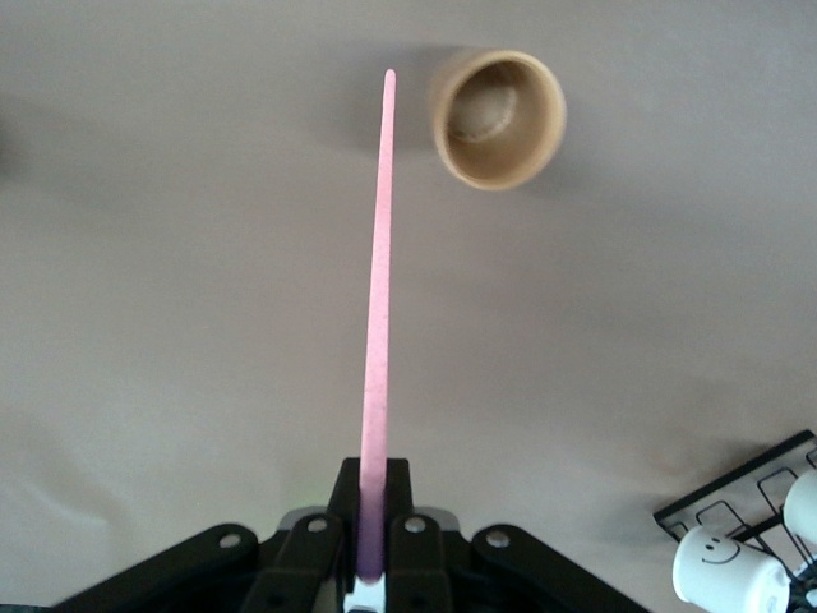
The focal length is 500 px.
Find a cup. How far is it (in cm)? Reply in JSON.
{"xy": [494, 98], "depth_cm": 40.9}
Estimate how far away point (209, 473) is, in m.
0.626
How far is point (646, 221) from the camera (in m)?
0.474
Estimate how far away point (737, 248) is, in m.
0.490
